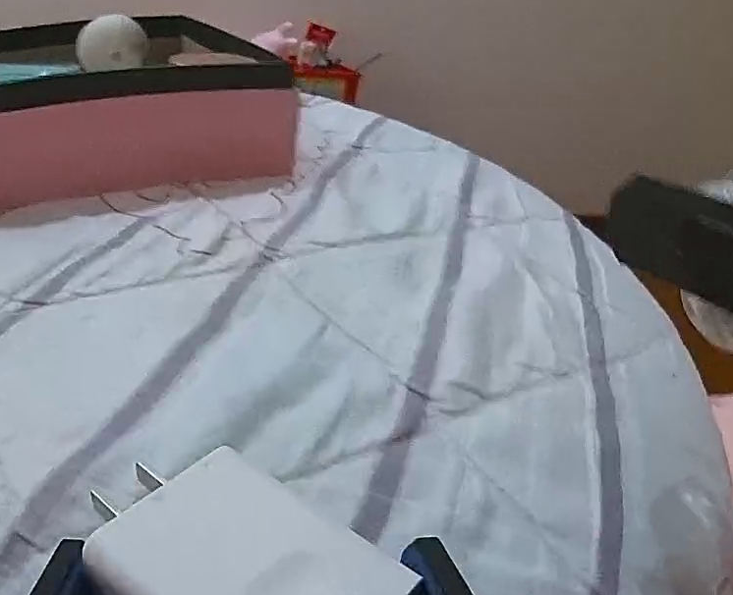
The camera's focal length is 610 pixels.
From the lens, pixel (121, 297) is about 0.186 m away.
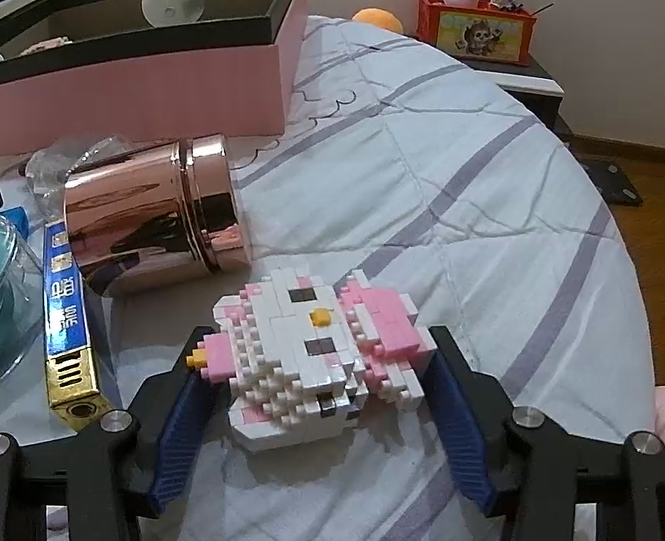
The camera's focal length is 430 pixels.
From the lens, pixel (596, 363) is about 0.111 m away.
